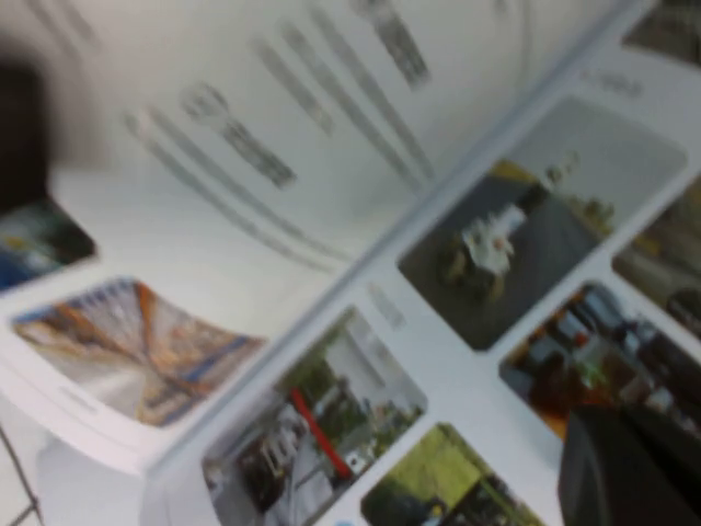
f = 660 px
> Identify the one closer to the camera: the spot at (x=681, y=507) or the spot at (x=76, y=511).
The spot at (x=681, y=507).
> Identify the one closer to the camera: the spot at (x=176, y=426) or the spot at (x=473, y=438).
The spot at (x=473, y=438).
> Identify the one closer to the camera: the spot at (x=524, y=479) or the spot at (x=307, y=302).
The spot at (x=524, y=479).
